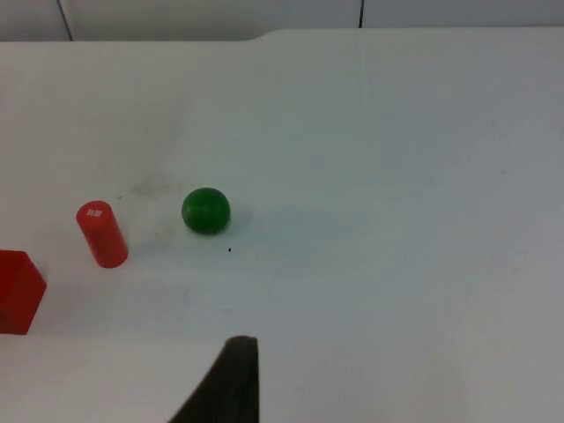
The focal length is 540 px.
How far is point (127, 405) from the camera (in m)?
0.393
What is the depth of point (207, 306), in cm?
44.7
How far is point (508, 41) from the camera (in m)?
0.706
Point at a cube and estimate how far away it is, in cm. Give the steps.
Position in the image: (18, 291)
Edge pixels: (23, 251), (23, 334)
Size in the image = 334 - 251 = 83 px
Actual size ~ 6.6 cm
Depth = focal length * actual size / size in the image = 540 * 6.6 / 83 = 42.9 cm
